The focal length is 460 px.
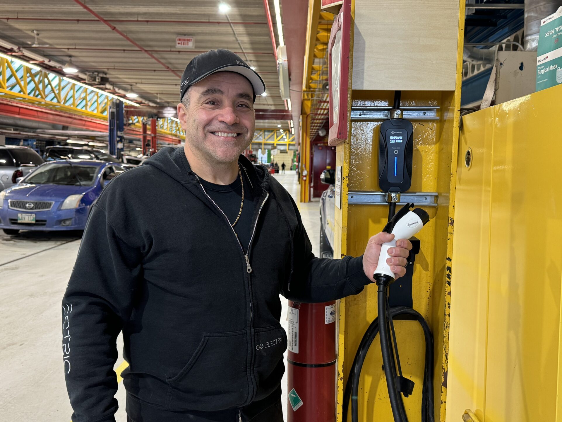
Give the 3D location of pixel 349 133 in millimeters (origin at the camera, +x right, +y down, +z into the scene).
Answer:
(324, -363, 2169)

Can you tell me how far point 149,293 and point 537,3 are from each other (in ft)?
10.9

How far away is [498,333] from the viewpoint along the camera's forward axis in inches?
63.3

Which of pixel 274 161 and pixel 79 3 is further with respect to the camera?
pixel 274 161

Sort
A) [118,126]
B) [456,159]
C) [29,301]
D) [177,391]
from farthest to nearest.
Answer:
[118,126] > [29,301] > [456,159] > [177,391]

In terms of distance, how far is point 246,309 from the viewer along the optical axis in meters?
1.42

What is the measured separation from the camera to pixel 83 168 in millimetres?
8723

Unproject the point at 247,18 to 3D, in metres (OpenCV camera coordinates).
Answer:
(-0.71, -4.12, 9.94)

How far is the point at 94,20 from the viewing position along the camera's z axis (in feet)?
34.5

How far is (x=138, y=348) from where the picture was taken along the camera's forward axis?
4.69ft

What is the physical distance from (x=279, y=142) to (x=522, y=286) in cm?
5604

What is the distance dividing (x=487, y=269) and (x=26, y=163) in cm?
1198

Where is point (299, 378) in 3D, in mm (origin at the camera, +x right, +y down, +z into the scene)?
(93, 823, 2275)

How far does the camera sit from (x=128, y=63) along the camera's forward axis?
49.9ft

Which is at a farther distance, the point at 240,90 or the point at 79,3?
the point at 79,3

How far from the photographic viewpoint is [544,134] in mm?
1296

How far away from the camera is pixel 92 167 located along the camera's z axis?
28.8 feet

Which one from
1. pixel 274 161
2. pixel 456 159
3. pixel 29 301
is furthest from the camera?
pixel 274 161

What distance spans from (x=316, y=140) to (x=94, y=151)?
8.86m

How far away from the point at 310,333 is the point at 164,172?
118 cm

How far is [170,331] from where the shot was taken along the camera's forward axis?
139cm

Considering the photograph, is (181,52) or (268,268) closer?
(268,268)

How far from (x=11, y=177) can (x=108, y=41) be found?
4354mm
